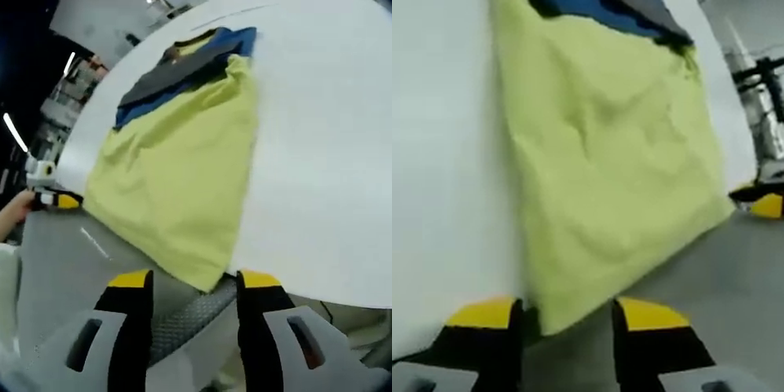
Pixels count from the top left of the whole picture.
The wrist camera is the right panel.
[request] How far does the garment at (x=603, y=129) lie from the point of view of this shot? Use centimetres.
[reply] 18.1 cm
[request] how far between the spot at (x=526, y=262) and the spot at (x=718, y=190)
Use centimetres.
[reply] 28.2 cm
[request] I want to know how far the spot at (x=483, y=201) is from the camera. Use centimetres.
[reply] 12.1 cm
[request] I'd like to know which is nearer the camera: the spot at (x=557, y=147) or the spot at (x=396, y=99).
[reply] the spot at (x=396, y=99)
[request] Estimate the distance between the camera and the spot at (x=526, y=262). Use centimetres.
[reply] 13.1 cm
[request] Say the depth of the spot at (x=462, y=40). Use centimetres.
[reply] 12.4 cm
